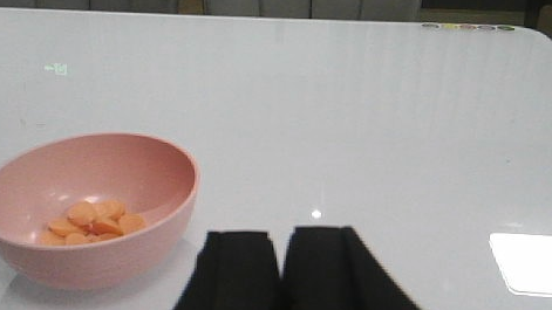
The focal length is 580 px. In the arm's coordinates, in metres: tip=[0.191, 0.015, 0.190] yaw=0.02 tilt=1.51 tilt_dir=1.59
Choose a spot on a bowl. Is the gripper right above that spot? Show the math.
Bowl: pixel (142, 170)
Going straight down, the gripper lands at: (282, 273)
Offset right in the image ≈ -0.101 m
Offset up in the image ≈ 0.274 m
Image right, in the arm's axes = (cos(yaw), sin(yaw)) = (cos(0.02), sin(0.02)) = (1.000, 0.020)
Image up, in the arm's axes = (-sin(yaw), cos(yaw)) = (-0.020, 1.000)
Move = offset right × image right + offset up × image up = -0.101 × (1.000, 0.020) + 0.274 × (-0.020, 1.000) = (-0.106, 0.272) m
New position = tip + move = (0.191, 0.015) + (-0.106, 0.272) = (0.085, 0.287) m
Length of the move = √((-0.106)² + 0.272²) = 0.292 m
Lined up (within 0.02 m)? 0.292 ≥ 0.02, so no
